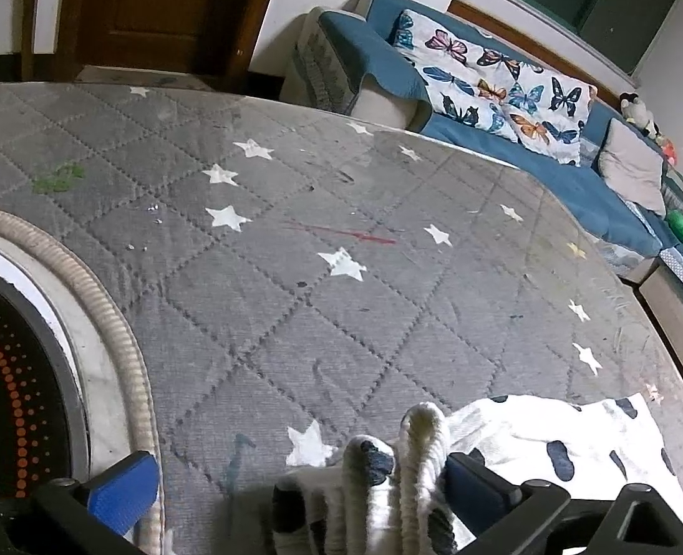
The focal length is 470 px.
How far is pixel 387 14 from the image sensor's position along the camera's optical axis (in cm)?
174.3

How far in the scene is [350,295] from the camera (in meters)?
0.25

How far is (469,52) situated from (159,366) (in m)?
2.05

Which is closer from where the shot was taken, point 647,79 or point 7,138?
point 7,138

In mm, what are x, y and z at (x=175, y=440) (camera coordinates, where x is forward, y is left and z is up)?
(158, 62, -60)

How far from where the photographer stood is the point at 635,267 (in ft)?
6.79

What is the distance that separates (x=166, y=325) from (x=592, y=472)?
21.4cm

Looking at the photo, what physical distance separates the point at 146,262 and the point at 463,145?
151.2 centimetres

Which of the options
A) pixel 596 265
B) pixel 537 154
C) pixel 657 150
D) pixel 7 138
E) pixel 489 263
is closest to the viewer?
pixel 7 138

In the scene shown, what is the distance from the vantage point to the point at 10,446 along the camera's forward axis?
0.429 feet

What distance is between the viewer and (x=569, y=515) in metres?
0.07

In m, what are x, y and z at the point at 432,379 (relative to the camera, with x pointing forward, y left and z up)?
(0.231, -0.047, -0.051)

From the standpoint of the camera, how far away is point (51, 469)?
0.13 metres

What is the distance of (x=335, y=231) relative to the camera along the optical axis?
0.29 meters

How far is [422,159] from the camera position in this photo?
43.8cm

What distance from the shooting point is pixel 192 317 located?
20.3 cm

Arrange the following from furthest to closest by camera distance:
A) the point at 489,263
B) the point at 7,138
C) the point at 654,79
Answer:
the point at 654,79 → the point at 489,263 → the point at 7,138

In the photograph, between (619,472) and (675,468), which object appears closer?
(619,472)

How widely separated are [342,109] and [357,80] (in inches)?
4.06

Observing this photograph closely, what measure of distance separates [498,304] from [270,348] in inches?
6.69

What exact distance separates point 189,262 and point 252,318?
0.149 feet

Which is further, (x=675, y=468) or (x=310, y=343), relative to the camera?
(x=675, y=468)

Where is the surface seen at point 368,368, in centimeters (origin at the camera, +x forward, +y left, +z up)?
(21.9, -1.3, -4.3)
